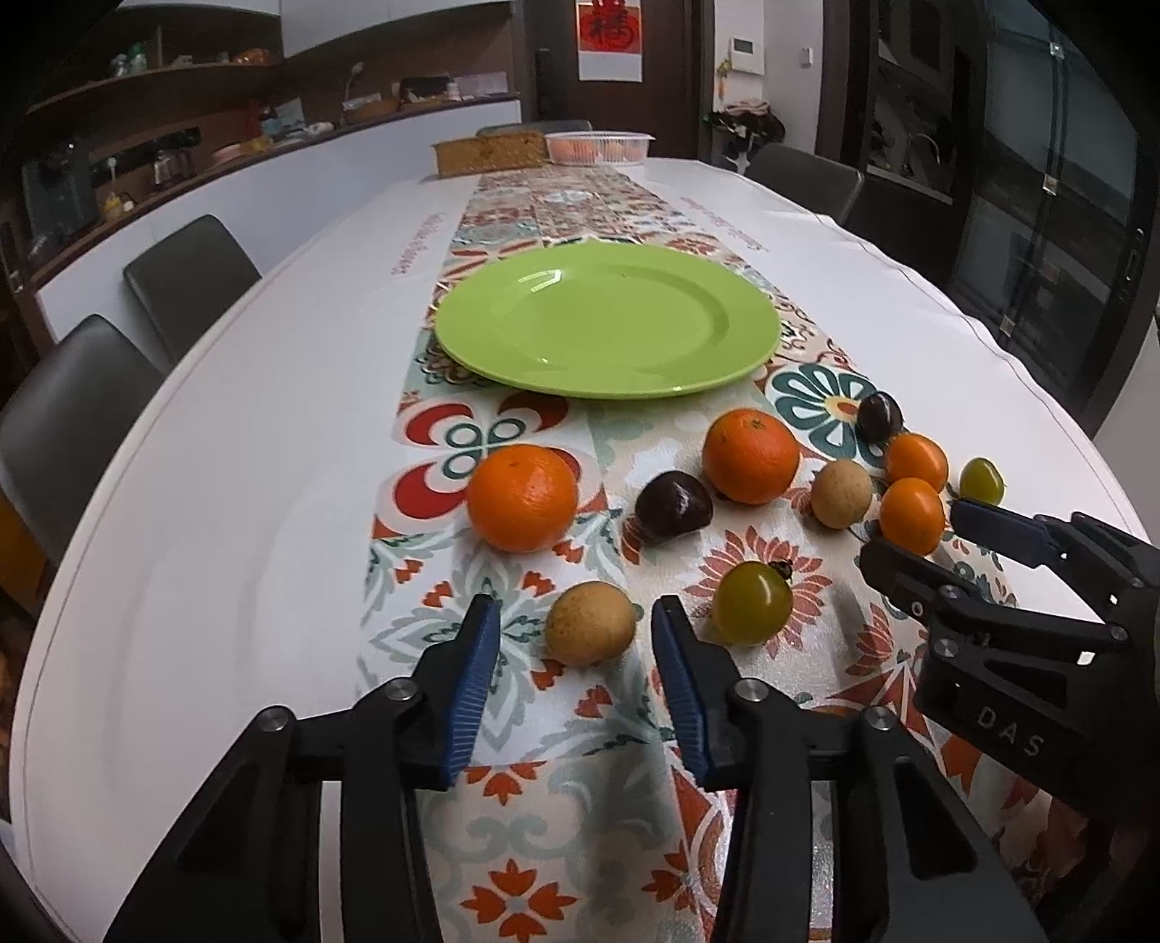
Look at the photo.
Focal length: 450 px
- the tan round fruit @ x=589, y=627 width estimate: 1 inch
- the green plate range from camera: 11 inches
- the tan round fruit @ x=589, y=627 distance from lens: 5 inches
